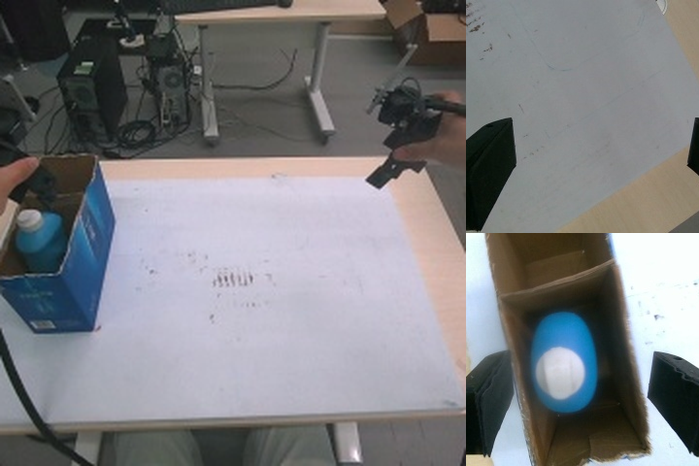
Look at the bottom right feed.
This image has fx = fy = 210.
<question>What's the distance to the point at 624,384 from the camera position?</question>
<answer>The point at 624,384 sits about 21.1 cm away.</answer>
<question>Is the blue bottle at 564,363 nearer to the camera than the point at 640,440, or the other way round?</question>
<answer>The closer one is the blue bottle at 564,363.</answer>
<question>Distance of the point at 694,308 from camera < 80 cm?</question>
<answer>Yes.</answer>
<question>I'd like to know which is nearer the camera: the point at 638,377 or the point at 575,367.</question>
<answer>It's the point at 575,367.</answer>
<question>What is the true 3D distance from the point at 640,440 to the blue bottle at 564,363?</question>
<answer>Approximately 9.9 cm.</answer>
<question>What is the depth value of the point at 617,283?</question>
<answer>That's 16.8 cm.</answer>
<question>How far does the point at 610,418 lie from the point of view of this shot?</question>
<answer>Its depth is about 24.0 cm.</answer>
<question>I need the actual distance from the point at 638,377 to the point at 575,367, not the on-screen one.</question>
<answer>The distance is about 5.8 cm.</answer>
